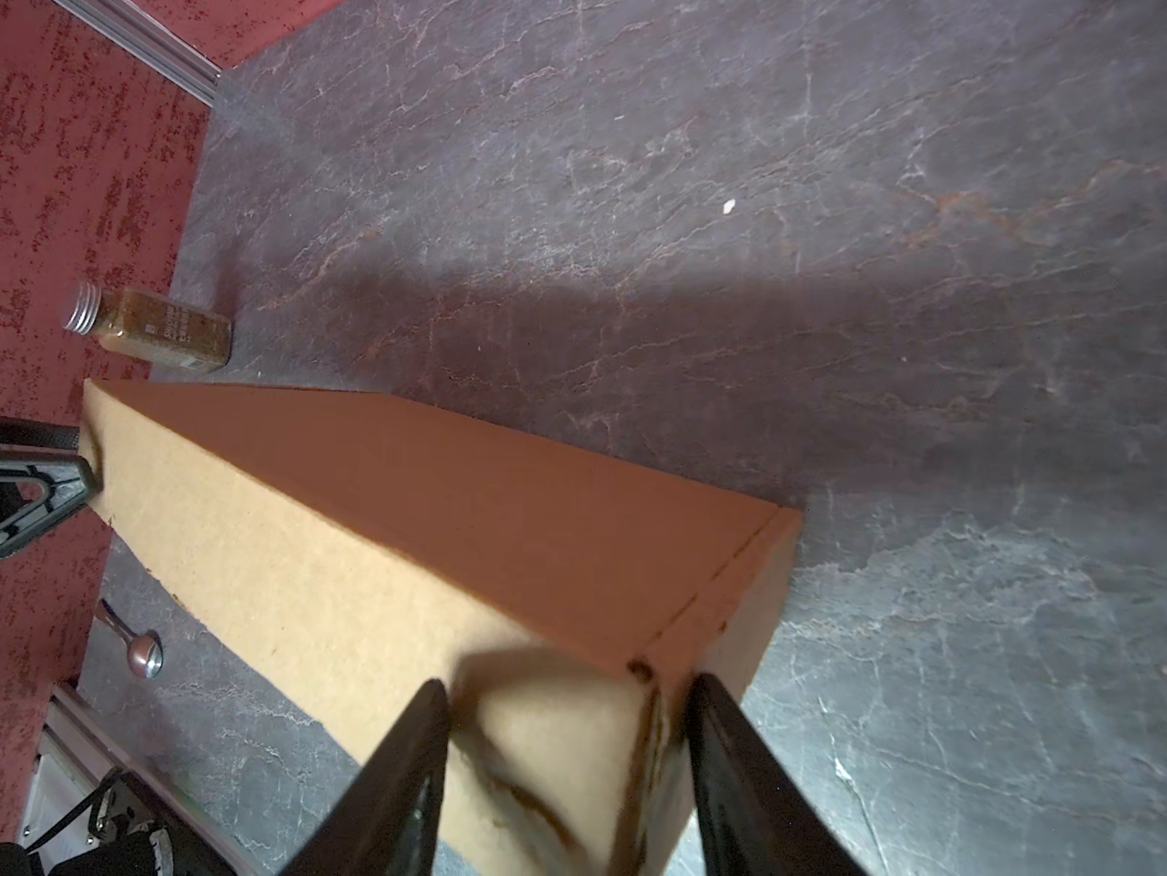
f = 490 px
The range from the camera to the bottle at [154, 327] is 44.1 centimetres.
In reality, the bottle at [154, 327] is 5.9 centimetres wide.
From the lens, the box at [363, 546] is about 10.9 centimetres away.
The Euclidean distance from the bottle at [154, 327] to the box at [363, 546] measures 47.4 centimetres.
